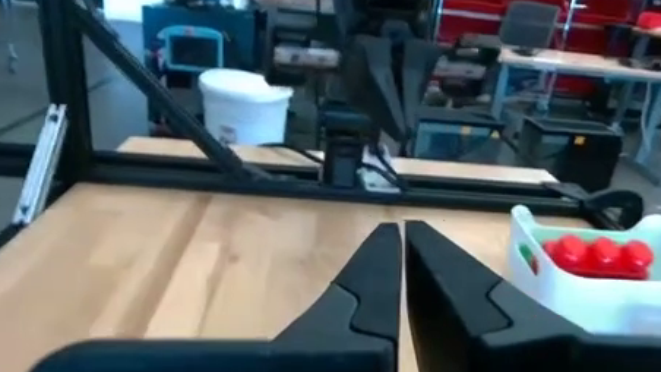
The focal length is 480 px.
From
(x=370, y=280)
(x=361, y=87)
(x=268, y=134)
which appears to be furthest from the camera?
(x=268, y=134)

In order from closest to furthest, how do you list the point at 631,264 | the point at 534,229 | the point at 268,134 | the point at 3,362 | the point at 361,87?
the point at 361,87
the point at 3,362
the point at 631,264
the point at 534,229
the point at 268,134

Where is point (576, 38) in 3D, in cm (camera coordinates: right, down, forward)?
(194.4, -115.7, 359.6)

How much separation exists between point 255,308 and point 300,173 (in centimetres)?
28.1

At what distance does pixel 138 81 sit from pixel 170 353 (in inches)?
23.89

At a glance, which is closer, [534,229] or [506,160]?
[534,229]

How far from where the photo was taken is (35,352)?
385mm

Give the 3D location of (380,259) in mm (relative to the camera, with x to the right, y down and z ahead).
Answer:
(9, 13, 85)

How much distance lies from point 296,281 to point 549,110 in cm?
352.1

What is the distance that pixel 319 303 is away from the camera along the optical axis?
7.0 centimetres

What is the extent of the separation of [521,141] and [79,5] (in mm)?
2197

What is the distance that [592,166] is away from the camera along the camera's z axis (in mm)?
2326

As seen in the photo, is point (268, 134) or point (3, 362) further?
point (268, 134)

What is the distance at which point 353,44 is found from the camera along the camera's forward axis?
335 mm

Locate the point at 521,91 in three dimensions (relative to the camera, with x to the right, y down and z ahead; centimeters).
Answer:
(139.6, -68.9, 338.4)

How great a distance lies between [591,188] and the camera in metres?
2.38

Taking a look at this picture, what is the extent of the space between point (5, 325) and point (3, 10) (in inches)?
180.12

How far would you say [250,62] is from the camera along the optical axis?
2394 mm

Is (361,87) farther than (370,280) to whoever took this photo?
Yes

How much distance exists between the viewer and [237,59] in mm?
2389

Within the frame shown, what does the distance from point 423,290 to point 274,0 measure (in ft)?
8.40

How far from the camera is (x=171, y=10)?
2.29m

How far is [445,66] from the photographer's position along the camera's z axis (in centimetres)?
37.4
